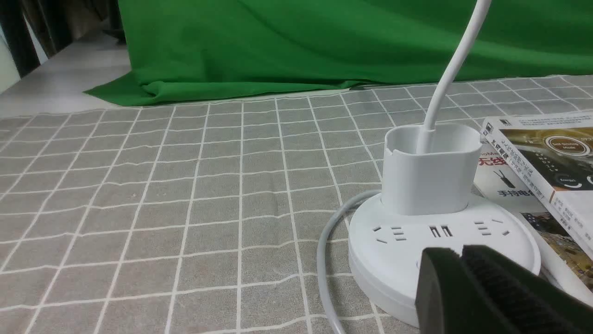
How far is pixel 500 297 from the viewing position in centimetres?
9.3

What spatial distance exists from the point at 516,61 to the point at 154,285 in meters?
0.648

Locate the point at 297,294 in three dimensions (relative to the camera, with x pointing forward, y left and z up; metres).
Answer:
(0.326, 0.000, -0.095)

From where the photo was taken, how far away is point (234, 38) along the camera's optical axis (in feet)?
2.238

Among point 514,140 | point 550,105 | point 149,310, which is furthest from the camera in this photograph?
point 550,105

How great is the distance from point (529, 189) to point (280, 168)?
0.260 m

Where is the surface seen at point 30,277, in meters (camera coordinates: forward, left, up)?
(0.357, 0.228, -0.090)

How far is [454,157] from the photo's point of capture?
0.315 metres

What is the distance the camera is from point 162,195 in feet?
1.481

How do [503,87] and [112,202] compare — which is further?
[503,87]

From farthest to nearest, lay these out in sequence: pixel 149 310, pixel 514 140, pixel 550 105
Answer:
pixel 550 105 > pixel 514 140 > pixel 149 310

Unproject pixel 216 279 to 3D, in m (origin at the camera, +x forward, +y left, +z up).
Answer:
(0.345, 0.067, -0.088)

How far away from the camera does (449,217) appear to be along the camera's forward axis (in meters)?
0.335

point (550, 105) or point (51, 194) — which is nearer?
point (51, 194)

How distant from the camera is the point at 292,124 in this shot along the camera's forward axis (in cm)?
59.4

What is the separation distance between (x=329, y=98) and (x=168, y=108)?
25.1 centimetres

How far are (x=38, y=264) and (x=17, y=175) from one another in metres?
0.190

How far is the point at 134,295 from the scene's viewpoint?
33.4 centimetres

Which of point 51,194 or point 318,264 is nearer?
point 318,264

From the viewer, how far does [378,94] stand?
66.5 centimetres

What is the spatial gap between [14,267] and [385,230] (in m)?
0.322

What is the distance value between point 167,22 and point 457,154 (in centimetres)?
52.6

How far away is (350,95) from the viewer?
0.666 metres
